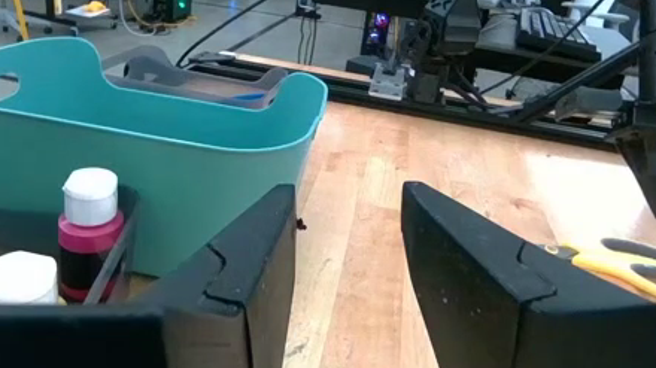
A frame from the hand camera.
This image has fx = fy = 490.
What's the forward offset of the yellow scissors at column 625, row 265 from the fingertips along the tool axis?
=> About 245 millimetres.
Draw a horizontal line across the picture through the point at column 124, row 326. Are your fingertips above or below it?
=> Above.
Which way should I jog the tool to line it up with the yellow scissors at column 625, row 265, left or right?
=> Right!
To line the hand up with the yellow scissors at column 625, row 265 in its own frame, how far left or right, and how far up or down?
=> Right: 266 millimetres; down: 206 millimetres.
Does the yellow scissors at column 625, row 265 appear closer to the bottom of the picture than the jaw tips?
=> Yes.
